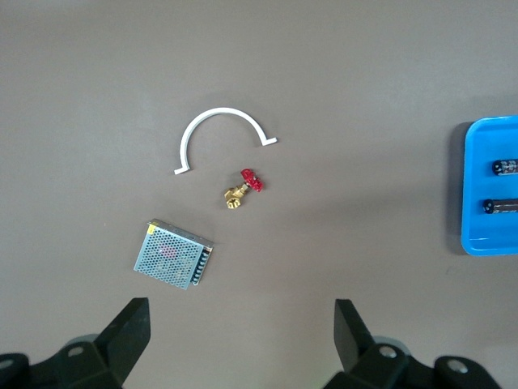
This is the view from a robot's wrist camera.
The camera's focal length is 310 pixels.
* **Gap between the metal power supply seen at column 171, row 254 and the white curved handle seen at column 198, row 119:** 9.4cm
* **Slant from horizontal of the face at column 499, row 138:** 0 degrees
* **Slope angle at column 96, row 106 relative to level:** 0 degrees
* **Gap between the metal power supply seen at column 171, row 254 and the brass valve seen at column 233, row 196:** 7.9cm
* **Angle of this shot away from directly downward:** 9 degrees
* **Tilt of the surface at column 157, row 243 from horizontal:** 5 degrees
